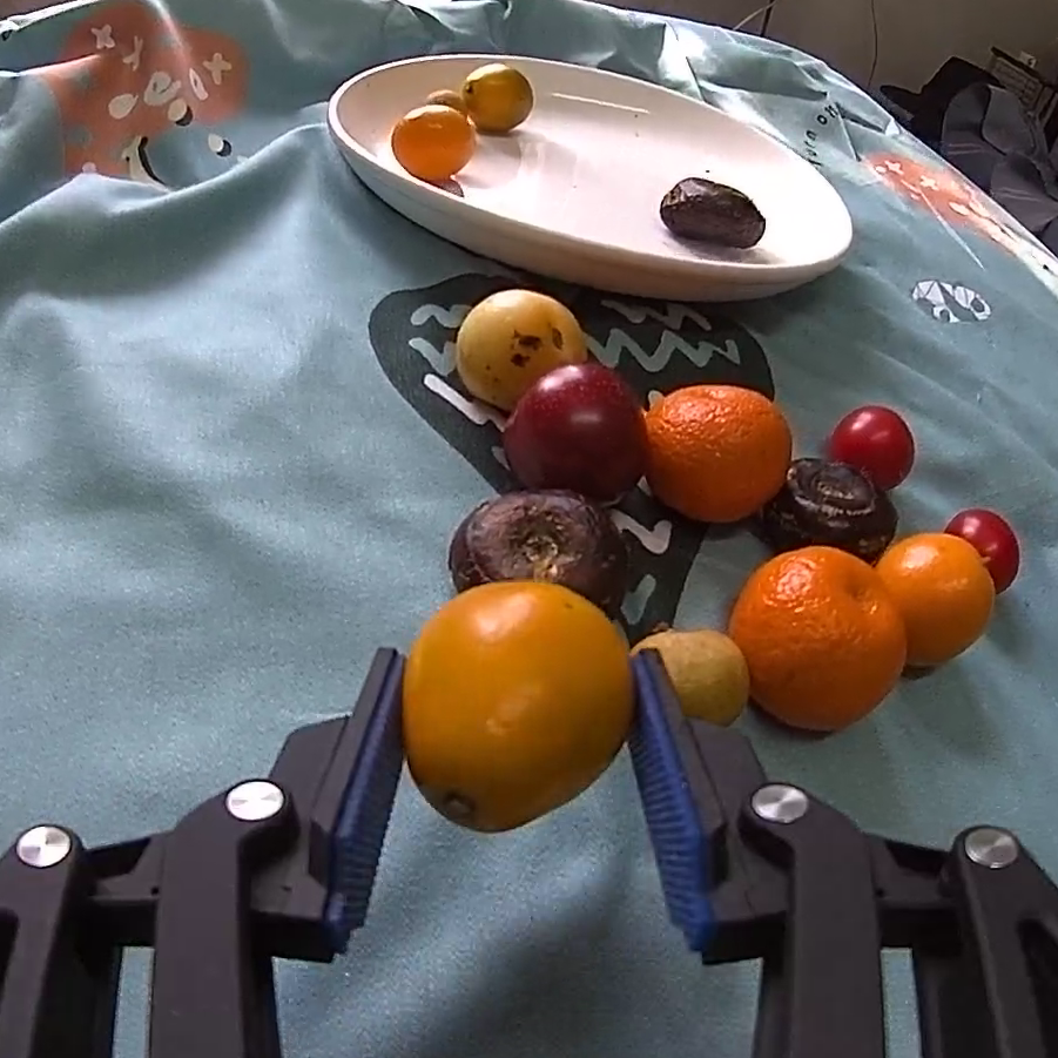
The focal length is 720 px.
To move the orange fruit seen at 817,629 onto the spot of the yellow fruit seen at 517,678 by the shortest path, which way does it go in the image, left or right?
Answer: left
In the camera image, which way does the gripper travel when it goes straight from the orange fruit seen at 817,629 over to the yellow fruit seen at 517,678: right or left?
Answer: left
